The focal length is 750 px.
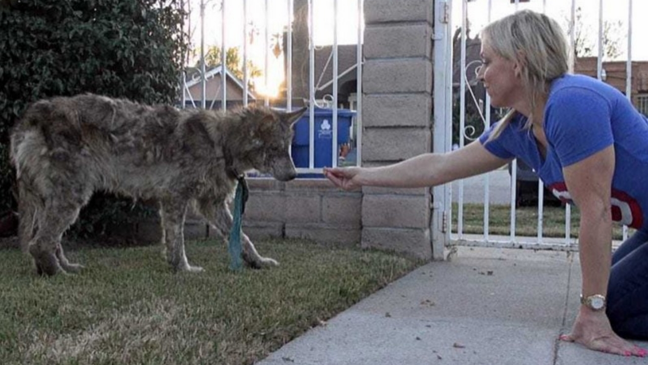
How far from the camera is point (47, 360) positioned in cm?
297

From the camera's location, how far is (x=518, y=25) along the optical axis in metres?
3.29

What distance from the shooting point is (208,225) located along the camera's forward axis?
6793mm

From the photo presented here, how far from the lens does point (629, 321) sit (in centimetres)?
362

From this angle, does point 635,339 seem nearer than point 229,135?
Yes

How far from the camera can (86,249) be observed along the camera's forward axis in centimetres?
639

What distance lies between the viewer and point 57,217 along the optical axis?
504 cm

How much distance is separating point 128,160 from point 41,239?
837mm

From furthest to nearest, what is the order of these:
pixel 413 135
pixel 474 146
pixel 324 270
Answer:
pixel 413 135 > pixel 324 270 > pixel 474 146

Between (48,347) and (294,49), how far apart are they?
20.7 ft

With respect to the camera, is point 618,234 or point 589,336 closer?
point 589,336

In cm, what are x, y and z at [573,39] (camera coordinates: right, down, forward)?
(182, -104, 547)

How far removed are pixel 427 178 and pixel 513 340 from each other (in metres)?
0.97

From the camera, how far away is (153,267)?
530cm

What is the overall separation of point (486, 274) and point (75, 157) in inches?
121

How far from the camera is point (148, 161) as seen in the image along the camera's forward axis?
543 centimetres

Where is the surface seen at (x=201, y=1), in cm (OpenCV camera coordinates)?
(-113, -167, 694)

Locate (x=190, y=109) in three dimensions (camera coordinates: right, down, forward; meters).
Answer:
(-1.03, -0.56, 5.79)

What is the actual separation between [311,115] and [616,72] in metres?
3.90

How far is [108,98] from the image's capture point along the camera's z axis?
216 inches

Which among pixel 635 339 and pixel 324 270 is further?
pixel 324 270

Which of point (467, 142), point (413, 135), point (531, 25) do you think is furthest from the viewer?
point (467, 142)

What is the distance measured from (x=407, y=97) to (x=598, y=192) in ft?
10.0
